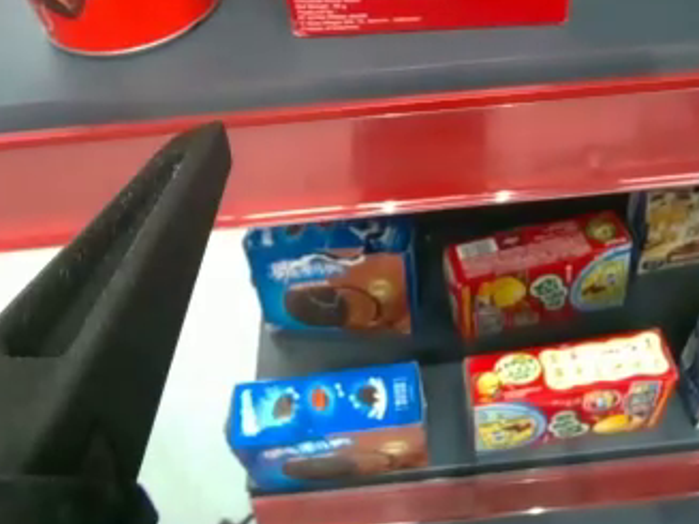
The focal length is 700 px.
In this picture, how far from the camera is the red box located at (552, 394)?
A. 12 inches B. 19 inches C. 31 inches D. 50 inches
B
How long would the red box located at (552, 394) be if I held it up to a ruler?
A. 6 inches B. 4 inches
A
